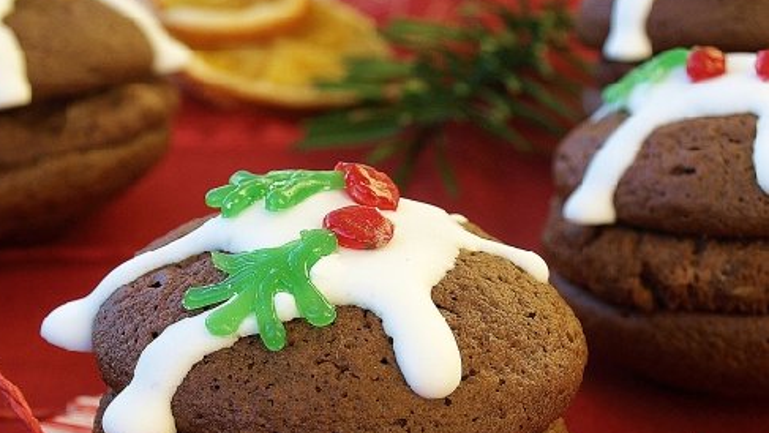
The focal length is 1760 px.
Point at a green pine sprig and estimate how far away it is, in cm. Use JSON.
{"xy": [460, 81], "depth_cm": 40.4}
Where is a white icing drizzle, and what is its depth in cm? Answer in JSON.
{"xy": [335, 277], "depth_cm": 21.9}
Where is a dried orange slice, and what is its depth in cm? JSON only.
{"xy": [289, 60], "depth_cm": 44.0}
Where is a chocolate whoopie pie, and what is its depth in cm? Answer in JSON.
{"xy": [332, 395], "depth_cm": 21.3}
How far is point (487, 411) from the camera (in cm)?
21.7
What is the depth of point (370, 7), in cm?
48.2
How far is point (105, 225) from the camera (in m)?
0.37
